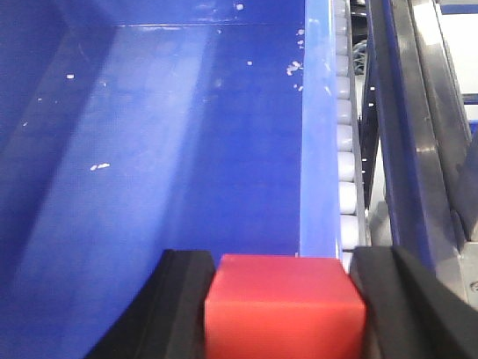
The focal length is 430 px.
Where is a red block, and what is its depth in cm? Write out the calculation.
Location: (283, 317)
Endpoints: (204, 320), (365, 320)
Size in pixels = 365 - 204 = 161 px
Physical size: about 3.5 cm
Depth = focal length * physical size / size in pixels = 430 * 3.5 / 161 = 9.3 cm
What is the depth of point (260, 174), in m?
0.42
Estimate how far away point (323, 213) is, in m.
0.21
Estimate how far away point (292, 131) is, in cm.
45.2
